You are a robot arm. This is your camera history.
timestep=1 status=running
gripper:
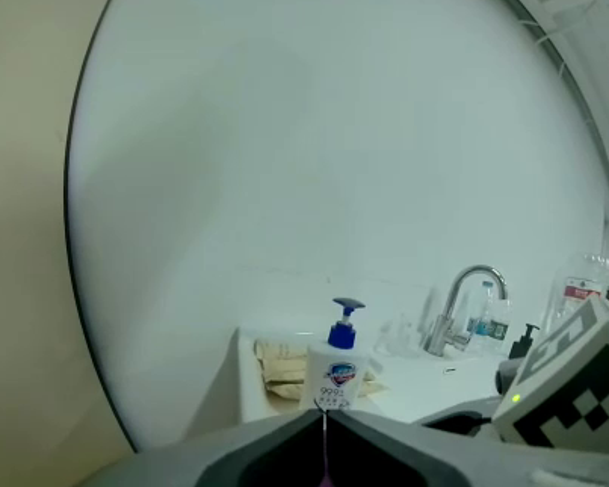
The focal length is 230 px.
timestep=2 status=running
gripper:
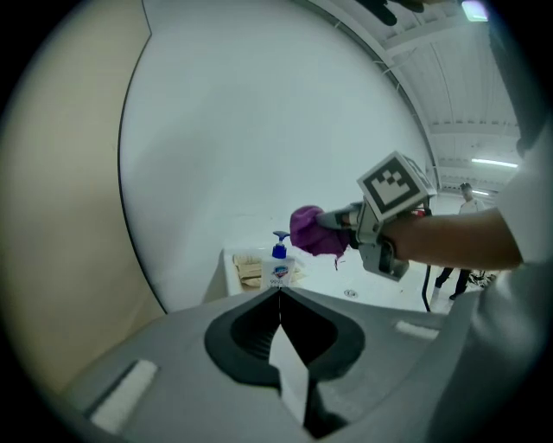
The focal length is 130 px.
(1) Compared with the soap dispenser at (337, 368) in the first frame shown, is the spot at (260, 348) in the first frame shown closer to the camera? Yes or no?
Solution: no
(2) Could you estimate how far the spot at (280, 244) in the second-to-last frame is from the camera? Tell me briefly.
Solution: I'd estimate 0.461 meters.
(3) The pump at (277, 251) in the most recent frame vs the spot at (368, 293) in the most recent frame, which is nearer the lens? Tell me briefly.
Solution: The pump at (277, 251) in the most recent frame sits closer.
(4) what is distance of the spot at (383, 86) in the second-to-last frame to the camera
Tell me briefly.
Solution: About 0.527 meters.
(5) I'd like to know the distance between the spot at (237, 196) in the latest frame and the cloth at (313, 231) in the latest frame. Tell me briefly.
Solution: Close to 0.299 meters.
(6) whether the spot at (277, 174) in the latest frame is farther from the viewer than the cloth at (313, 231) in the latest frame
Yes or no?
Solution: yes
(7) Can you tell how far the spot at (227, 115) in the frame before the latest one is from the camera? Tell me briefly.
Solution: About 0.434 meters.
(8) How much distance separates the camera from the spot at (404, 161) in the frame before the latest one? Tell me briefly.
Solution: About 0.541 meters from the camera.
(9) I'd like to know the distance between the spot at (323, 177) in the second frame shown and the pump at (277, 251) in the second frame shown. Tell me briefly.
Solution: Best guess: 0.461 meters.
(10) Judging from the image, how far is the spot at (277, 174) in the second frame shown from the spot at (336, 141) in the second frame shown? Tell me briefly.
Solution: Just about 0.389 meters.
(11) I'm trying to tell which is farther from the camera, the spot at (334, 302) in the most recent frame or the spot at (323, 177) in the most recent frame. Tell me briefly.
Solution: The spot at (323, 177) in the most recent frame is deeper.
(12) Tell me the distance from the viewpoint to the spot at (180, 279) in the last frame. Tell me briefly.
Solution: Maybe 0.395 meters.
